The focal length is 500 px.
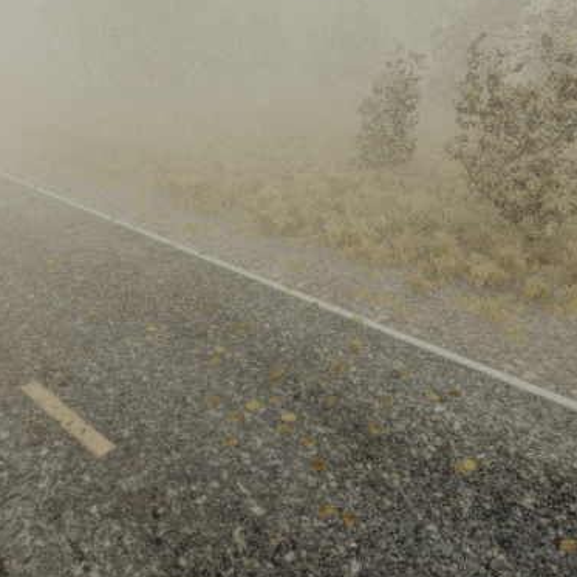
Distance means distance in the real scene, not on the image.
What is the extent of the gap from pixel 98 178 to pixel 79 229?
3707mm

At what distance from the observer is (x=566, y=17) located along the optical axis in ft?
45.2

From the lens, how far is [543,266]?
8801 mm

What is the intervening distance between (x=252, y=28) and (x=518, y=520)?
26889 mm

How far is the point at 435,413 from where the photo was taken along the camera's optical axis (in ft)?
17.8

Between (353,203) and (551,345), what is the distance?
529 centimetres

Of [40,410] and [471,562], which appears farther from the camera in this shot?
[40,410]

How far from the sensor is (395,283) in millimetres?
8192

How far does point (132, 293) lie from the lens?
24.0 feet

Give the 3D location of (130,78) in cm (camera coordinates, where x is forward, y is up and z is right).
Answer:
(2089, 932, -699)

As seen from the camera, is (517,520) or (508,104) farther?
(508,104)

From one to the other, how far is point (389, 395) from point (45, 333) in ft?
14.3

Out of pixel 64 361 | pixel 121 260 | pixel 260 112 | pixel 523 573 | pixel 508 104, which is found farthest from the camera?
pixel 260 112

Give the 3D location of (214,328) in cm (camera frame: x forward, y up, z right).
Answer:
(660, -51, -100)

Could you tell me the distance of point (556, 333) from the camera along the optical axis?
7.10m

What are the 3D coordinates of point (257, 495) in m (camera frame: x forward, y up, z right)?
(4.44, -1.77, -0.28)

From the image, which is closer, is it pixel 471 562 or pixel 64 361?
pixel 471 562

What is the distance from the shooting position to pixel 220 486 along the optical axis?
4.51 meters

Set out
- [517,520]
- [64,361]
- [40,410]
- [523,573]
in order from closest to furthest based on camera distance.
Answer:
[523,573] → [517,520] → [40,410] → [64,361]

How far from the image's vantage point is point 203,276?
7.90 m

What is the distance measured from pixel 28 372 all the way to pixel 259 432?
2.83 metres

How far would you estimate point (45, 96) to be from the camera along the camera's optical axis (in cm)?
2104

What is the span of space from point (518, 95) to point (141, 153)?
32.1ft
